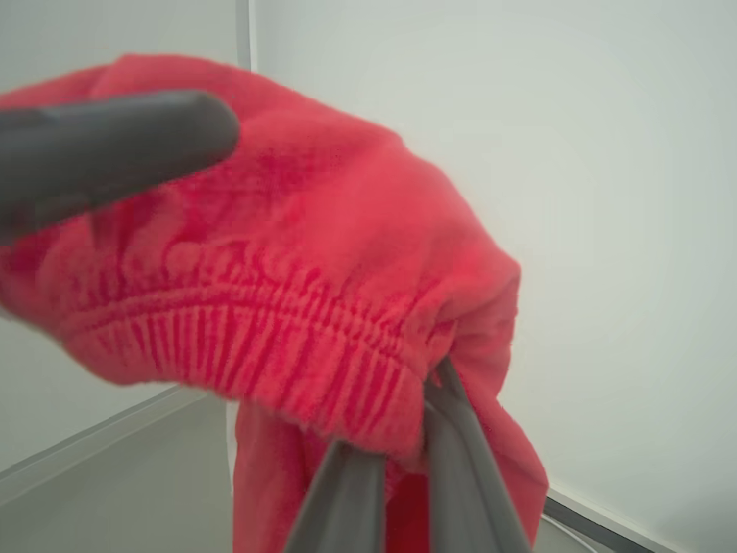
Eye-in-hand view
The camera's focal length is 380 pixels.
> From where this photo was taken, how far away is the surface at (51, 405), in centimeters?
64.0
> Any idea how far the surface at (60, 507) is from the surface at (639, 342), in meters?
0.992
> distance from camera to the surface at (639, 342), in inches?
19.2
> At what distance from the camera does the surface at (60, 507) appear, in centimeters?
66.7
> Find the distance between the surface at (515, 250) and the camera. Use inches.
22.4
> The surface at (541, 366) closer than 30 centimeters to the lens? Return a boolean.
False
